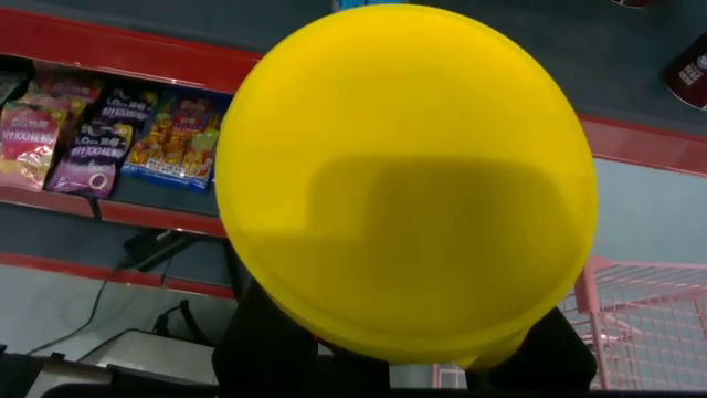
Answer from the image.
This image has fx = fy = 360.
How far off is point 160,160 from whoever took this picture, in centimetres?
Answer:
69.7
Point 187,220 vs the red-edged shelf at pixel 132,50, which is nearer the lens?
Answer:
red-edged shelf at pixel 132,50
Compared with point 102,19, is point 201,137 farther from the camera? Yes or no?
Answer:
Yes
